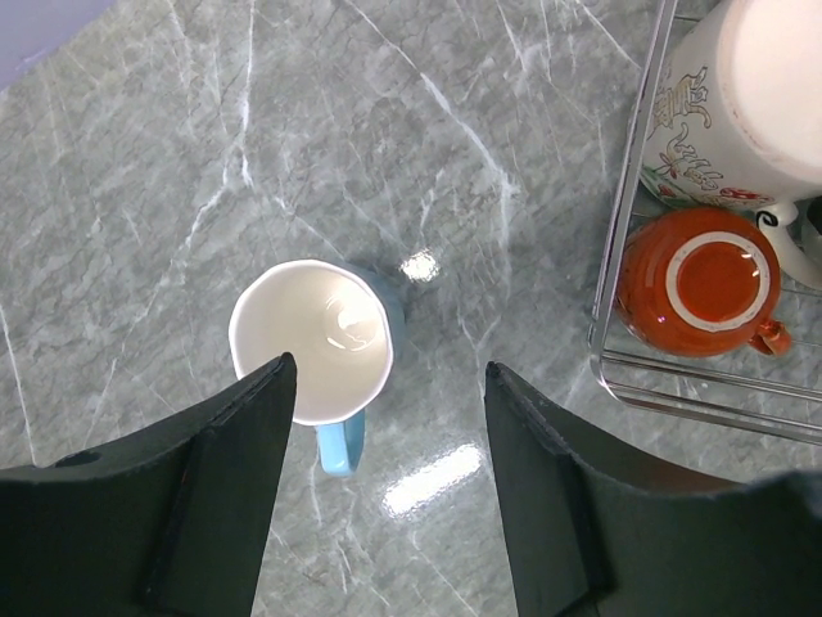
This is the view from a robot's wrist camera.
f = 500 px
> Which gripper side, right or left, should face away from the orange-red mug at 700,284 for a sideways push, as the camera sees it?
left
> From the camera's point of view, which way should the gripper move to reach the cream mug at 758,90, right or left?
right
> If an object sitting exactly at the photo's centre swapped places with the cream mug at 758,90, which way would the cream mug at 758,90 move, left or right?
left
